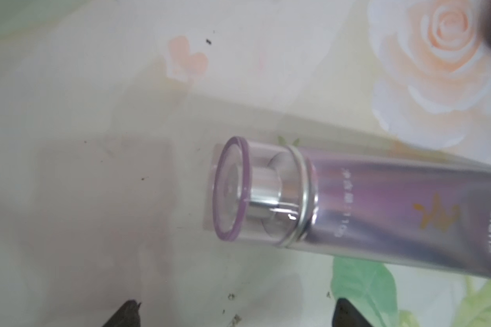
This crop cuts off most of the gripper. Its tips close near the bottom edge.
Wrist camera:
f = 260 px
Prompt: Determine if the toothpaste tube located at (380, 204) is positioned left of the end effector. (yes/no)
Response: No

Prompt: Would you say the end effector should go up or down, in its camera view, to point directly at the toothpaste tube located at (380, 204)?
Response: Go up to aim at the toothpaste tube located at (380, 204).

